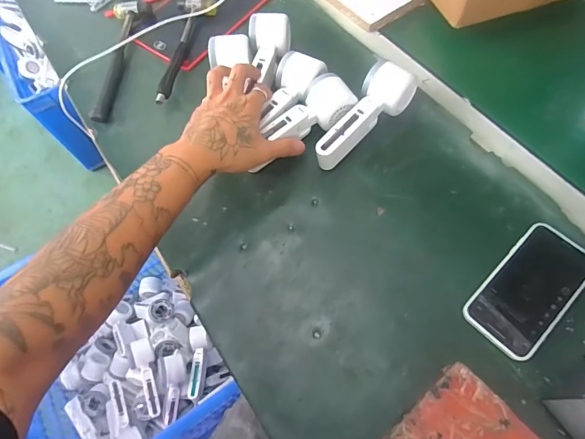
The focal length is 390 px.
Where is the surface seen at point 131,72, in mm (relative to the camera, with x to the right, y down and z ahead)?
(-250, -229, 610)

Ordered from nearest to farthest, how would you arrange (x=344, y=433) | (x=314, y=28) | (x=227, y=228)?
(x=344, y=433) < (x=227, y=228) < (x=314, y=28)

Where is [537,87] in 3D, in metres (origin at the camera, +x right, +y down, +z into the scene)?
(0.336, -0.181, 0.524)

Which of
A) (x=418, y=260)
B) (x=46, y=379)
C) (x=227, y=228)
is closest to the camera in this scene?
(x=46, y=379)

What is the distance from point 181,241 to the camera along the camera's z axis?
1.538 feet

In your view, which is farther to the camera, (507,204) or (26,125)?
(26,125)

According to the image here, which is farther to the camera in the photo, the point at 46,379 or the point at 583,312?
the point at 583,312

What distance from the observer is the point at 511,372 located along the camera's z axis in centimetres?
38.3

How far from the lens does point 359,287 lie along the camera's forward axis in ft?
1.397

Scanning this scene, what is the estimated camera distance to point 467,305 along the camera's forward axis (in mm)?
406

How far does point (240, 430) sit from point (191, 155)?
382mm

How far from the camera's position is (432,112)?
0.511 meters

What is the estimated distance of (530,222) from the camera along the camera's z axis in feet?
1.437

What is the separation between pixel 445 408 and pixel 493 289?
0.139m

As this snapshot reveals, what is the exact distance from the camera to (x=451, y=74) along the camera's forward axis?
0.615m

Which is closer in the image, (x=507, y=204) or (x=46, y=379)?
(x=46, y=379)

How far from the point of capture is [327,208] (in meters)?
0.473

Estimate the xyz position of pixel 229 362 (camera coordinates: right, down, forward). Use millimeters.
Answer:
(-65, 148, 411)

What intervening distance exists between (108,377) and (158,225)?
0.786 m

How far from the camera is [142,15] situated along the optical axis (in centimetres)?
64.7

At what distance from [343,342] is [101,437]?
811 mm

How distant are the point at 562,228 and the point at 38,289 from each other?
1.686 ft

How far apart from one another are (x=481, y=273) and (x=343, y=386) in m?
0.189
